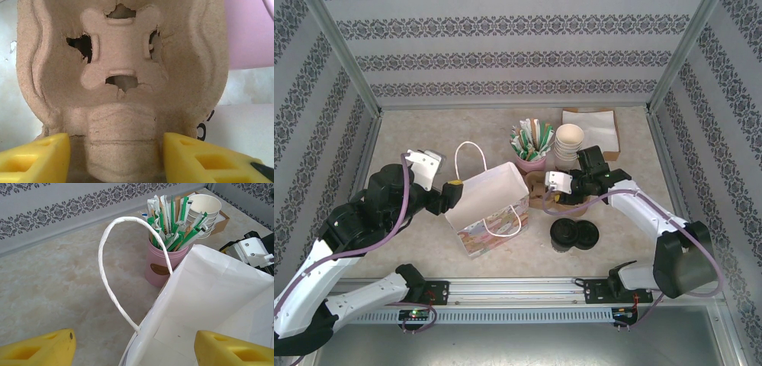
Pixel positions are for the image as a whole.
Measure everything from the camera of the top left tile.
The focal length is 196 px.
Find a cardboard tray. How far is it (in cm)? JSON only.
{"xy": [125, 47], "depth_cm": 13.4}
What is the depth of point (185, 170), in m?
0.066
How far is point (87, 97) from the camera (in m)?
0.112
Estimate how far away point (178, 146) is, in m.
0.075
